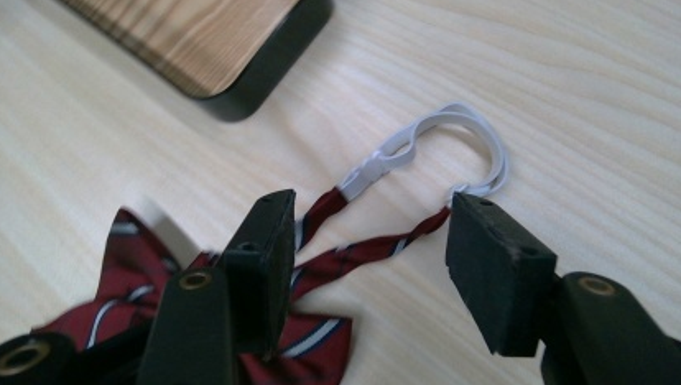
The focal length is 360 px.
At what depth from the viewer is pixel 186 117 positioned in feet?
0.649

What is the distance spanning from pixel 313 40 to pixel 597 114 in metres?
0.147

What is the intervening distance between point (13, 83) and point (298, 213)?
0.203 metres

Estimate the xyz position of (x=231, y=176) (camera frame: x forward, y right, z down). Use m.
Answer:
(0.187, -0.058, -0.008)

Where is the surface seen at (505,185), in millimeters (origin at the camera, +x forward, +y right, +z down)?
(169, 78, -4)

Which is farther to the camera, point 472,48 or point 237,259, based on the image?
point 472,48

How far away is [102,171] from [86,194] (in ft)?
0.051

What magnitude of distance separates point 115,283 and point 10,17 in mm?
197

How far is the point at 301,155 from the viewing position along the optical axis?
0.606 ft

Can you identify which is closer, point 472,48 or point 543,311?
point 543,311

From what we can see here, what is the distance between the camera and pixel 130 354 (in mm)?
64

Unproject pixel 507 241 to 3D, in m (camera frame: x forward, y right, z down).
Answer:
(0.074, 0.034, 0.010)

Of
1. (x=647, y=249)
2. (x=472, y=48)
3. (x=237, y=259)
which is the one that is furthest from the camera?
(x=472, y=48)

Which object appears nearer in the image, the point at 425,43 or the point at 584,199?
the point at 584,199

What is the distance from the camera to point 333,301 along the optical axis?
0.168 metres

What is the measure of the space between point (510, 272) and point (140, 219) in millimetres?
177

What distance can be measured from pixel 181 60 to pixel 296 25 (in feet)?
0.234

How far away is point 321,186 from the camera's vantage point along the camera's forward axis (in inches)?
7.09

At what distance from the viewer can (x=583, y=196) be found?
164 mm

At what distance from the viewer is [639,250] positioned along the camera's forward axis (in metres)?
0.156

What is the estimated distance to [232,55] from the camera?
19.0 cm

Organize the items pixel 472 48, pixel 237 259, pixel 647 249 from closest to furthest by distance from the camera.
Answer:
pixel 237 259
pixel 647 249
pixel 472 48

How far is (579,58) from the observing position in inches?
6.93
